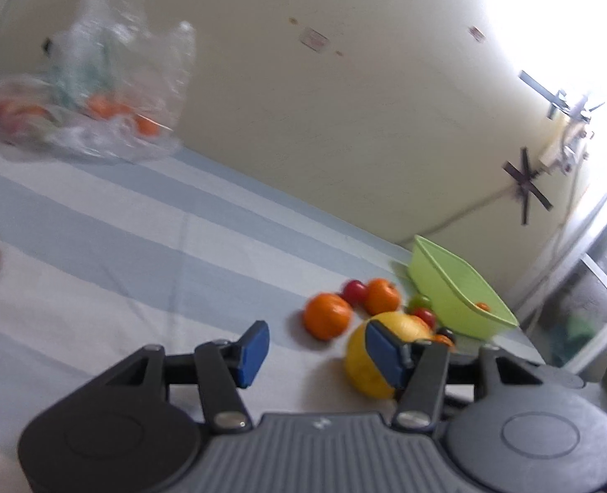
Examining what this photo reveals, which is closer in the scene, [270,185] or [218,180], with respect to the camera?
[218,180]

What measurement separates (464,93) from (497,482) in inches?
20.80

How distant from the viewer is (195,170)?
362 mm

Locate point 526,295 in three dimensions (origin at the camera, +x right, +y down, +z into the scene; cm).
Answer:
(62.6, 13.7, 69.6)

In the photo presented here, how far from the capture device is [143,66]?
11.49 inches

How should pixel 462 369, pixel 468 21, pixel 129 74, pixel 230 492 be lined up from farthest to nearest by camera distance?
pixel 468 21 → pixel 129 74 → pixel 462 369 → pixel 230 492

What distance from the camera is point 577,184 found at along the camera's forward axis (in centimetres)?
54.6

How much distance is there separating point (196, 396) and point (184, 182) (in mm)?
244

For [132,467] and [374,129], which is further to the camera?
[374,129]

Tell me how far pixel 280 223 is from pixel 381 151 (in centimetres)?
21.6

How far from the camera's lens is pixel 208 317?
197 millimetres

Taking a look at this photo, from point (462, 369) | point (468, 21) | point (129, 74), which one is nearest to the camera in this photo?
point (462, 369)

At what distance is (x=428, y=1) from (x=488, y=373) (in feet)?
1.59

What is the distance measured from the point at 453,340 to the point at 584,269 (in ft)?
2.05

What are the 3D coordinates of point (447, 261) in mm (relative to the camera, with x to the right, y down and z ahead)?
(252, 25, 498)

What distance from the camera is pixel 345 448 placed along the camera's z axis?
0.162 feet

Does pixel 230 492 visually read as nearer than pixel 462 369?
Yes

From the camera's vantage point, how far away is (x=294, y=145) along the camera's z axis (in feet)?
1.44

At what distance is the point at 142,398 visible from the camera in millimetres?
59

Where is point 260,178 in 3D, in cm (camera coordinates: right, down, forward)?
(-6.6, -10.3, 45.9)

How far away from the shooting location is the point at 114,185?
0.808ft

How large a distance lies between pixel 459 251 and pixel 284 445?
0.66 metres

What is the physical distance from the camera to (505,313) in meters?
0.41
